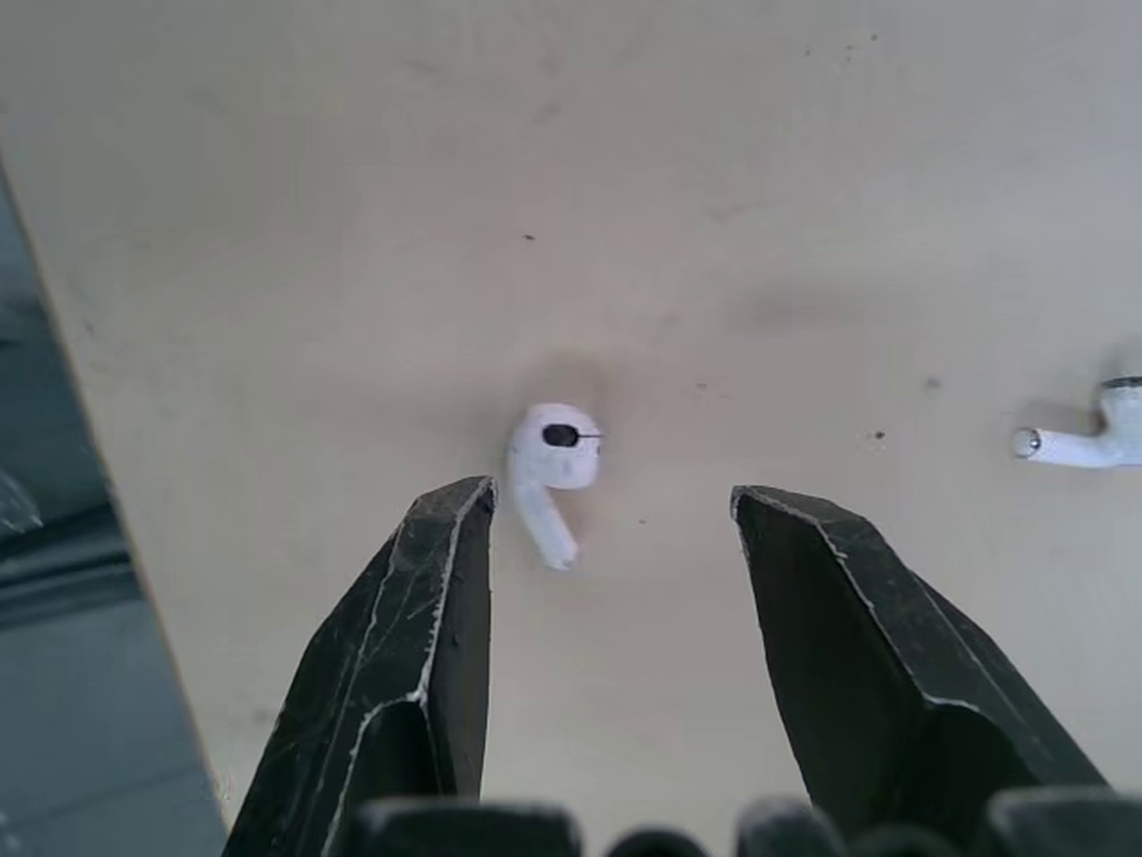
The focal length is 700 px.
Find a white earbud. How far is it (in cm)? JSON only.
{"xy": [554, 454], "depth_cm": 12.0}
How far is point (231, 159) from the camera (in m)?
0.108
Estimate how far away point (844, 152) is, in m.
0.116
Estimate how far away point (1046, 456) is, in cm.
12.9
